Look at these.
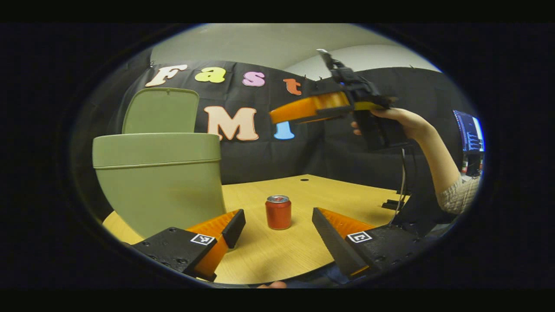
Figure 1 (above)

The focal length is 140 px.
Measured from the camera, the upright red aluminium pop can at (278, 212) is 30.8 cm away.
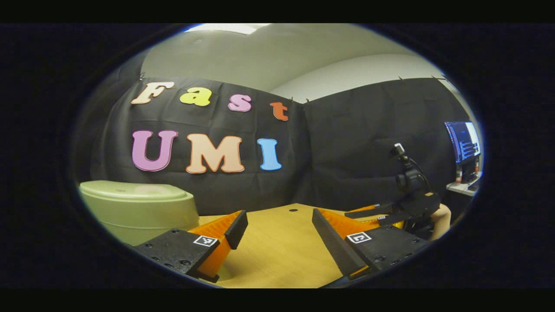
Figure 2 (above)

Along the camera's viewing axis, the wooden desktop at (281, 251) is 36.4 cm out.
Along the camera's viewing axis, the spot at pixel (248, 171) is 92.1 cm out.
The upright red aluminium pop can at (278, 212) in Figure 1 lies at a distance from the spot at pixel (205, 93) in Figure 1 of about 96.3 cm.
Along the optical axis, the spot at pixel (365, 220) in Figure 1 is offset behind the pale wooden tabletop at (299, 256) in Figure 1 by 10.6 cm.
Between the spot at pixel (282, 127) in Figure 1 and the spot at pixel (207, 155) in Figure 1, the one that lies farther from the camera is the spot at pixel (282, 127) in Figure 1.
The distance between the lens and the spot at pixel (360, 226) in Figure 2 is 8.7 cm.
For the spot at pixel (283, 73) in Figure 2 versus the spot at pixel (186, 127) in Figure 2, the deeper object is the spot at pixel (283, 73) in Figure 2.
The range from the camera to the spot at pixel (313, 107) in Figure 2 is 115.2 cm.
